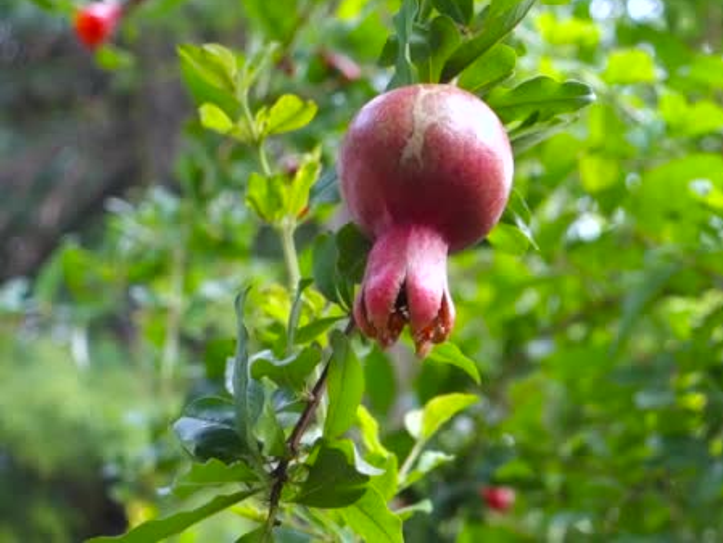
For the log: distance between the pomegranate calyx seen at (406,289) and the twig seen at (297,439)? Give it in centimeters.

They're about 7.7 cm apart.

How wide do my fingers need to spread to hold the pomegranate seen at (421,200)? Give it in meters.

It measures about 0.054 m.

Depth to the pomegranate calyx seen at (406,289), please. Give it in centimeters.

Estimated at 53.4 cm.

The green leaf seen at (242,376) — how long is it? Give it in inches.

It's 2.1 in long.

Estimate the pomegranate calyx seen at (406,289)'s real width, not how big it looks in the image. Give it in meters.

Just about 0.028 m.

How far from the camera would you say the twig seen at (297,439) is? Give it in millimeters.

Around 574 mm.

